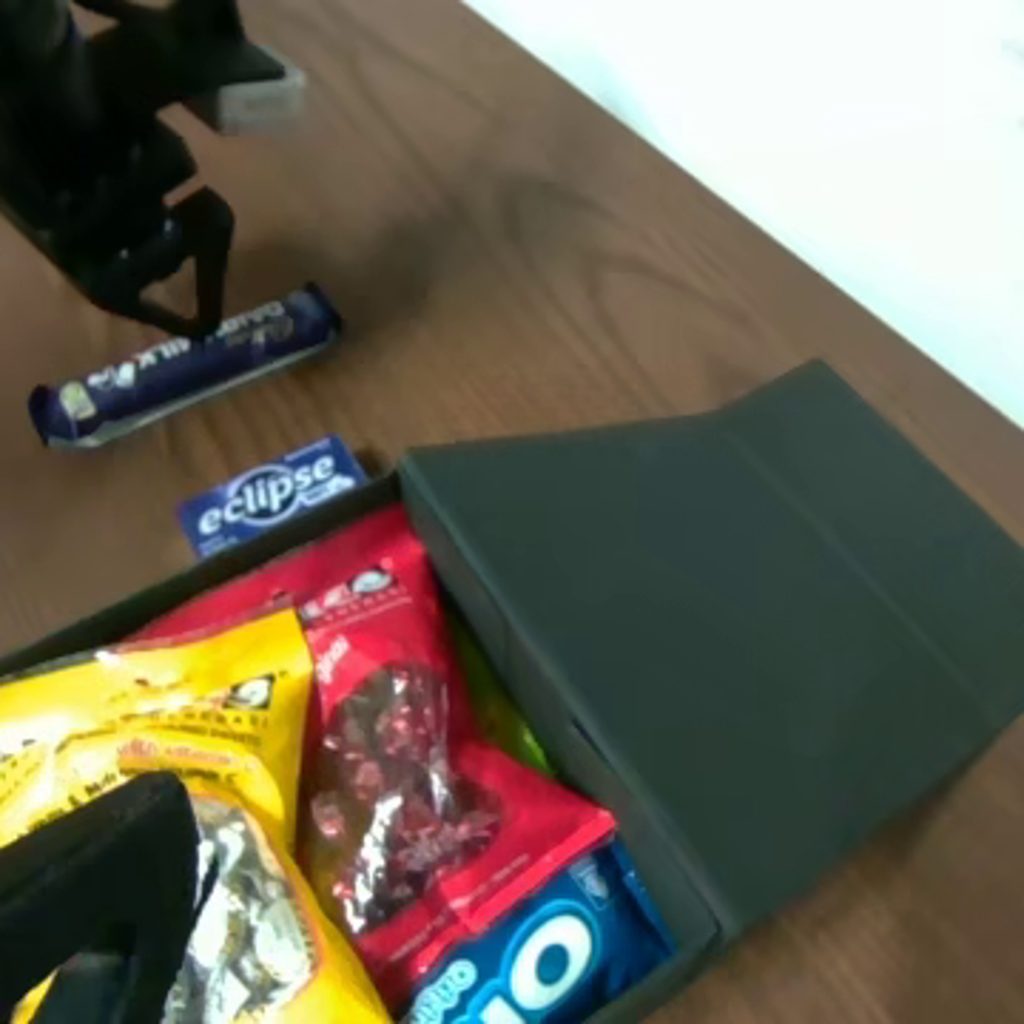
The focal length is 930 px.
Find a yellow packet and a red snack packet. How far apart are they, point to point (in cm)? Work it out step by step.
Yellow packet: at (192, 709), depth ≈ 29.3 cm
Red snack packet: at (439, 834), depth ≈ 29.2 cm
Offset in the image plane ≈ 8.8 cm
Depth offset = 29.3 − 29.2 = 0.1 cm
Straight-line distance = √(offset in the image plane² + depth offset²) = √(8.8² + 0.1²) = 8.8 cm
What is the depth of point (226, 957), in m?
0.265
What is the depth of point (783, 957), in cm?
32.9
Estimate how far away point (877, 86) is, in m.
0.473
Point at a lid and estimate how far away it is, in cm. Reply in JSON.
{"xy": [792, 624], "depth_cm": 38.0}
